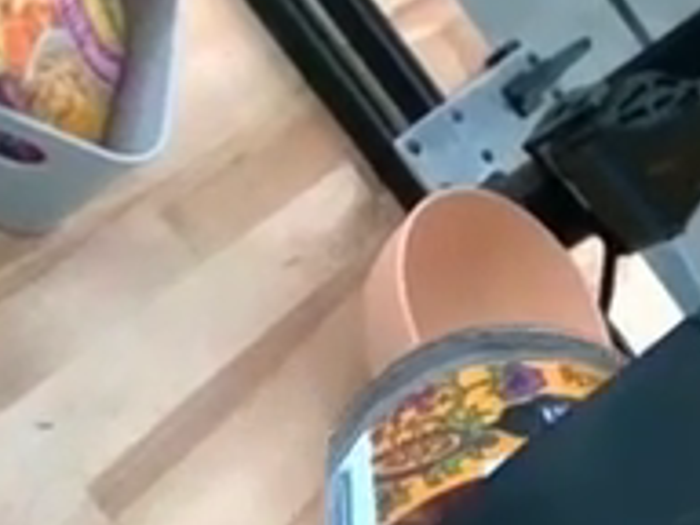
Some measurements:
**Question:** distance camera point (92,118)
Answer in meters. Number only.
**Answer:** 0.505

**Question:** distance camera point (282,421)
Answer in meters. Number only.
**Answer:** 0.571

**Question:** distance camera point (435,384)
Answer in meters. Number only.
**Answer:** 0.123

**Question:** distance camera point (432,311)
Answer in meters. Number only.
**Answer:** 0.620

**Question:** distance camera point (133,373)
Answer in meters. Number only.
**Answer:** 0.531

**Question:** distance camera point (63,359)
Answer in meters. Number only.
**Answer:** 0.514

